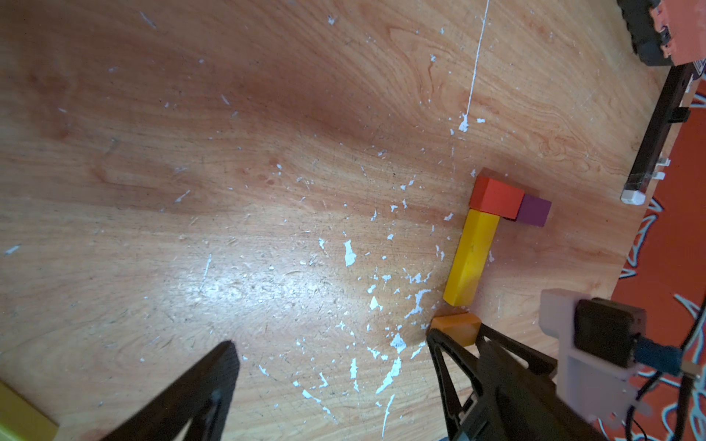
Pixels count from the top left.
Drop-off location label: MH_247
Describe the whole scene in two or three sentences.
A scuffed wooden surface with white chips and scratches holds a few colored blocks, including red, purple, yellow and orange ones. Black gripper fingers reach in from the bottom edge, near a pale mount with a dark device and cables. A red patterned area and some dark hardware are visible on the right.
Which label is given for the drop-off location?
MH_247
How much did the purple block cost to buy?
Can't tell from the photo
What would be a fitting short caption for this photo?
Colored blocks on a worn wooden tabletop
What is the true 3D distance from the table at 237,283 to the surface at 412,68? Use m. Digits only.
0.179
